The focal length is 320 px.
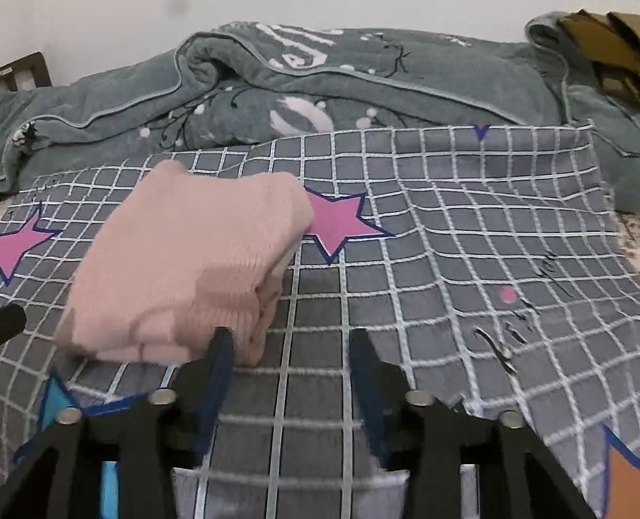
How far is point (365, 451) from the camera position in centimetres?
16.7

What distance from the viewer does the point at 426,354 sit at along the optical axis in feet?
0.703

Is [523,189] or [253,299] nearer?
[253,299]

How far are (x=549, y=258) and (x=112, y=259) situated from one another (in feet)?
1.421

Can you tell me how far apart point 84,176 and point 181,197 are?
0.899ft

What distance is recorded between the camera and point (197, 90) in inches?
17.59

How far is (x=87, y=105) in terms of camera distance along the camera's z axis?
1.498 feet

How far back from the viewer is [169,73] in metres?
0.462

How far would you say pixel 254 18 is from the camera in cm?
65.5

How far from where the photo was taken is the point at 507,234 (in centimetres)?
32.7

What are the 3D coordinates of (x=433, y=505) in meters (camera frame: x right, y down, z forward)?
(0.023, 0.046, 0.045)

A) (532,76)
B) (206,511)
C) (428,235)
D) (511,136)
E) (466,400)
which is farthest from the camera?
(532,76)

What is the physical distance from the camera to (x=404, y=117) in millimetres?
437

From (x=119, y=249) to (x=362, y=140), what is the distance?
1.094ft

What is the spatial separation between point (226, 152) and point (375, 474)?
1.491 feet

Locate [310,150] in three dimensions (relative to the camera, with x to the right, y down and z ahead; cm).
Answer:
(-1.2, -15.2, 43.3)

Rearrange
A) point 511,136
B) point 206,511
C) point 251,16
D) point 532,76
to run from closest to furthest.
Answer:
1. point 206,511
2. point 511,136
3. point 532,76
4. point 251,16

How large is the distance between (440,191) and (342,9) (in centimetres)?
58.9

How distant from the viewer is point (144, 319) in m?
0.184

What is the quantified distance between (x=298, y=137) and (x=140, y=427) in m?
0.437

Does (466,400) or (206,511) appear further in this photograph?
(466,400)

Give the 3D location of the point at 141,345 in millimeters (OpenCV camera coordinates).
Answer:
(-127, 62, 199)
